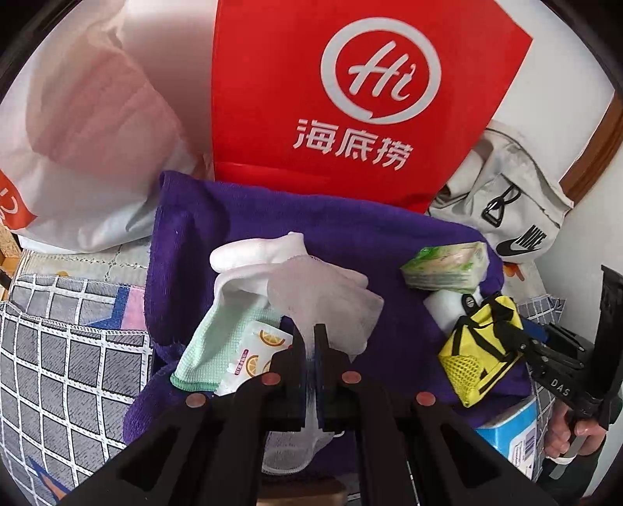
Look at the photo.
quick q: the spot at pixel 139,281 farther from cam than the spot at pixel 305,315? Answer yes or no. Yes.
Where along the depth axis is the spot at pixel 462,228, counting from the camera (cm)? 23.8cm.
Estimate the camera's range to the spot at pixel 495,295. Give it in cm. 18.5cm.
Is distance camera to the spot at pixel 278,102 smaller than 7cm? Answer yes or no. No.
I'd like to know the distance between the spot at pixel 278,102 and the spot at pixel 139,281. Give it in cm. 17.5cm.
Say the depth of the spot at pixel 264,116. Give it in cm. 14.5cm.
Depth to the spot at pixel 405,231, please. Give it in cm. 23.4cm.
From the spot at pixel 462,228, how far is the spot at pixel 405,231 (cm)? 8.2cm.
